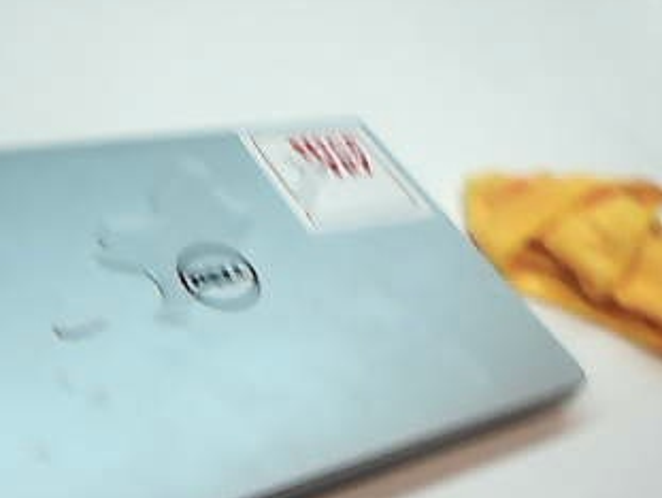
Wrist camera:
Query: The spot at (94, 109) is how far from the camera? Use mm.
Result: 569 millimetres
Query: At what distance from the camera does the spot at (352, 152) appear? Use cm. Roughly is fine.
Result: 59 centimetres
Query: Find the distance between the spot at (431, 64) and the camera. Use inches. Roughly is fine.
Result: 30 inches
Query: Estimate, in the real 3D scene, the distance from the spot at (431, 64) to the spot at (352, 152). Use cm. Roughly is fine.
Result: 20 centimetres
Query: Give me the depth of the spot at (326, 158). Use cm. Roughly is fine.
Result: 57 centimetres
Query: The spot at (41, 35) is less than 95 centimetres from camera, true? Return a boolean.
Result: True
